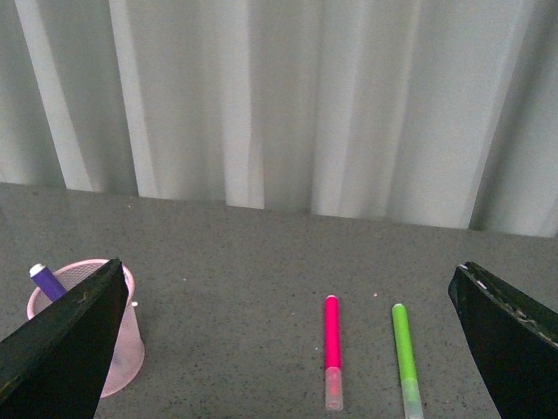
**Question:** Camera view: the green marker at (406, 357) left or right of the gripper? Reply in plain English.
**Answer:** Confirmed: right.

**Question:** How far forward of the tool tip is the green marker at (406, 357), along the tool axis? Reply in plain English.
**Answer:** 17.7 cm or so.

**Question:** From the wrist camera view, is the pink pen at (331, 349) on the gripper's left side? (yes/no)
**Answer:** no

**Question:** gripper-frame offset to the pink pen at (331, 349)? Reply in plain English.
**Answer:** Shift 7.5 cm to the right, 27.8 cm down and 18.9 cm forward.

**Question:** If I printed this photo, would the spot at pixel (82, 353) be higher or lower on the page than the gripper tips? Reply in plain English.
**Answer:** In the photo, the spot at pixel (82, 353) appears lower than the gripper tips.

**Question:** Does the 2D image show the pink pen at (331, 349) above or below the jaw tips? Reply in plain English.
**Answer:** In the 2D image, the pink pen at (331, 349) is below the jaw tips.

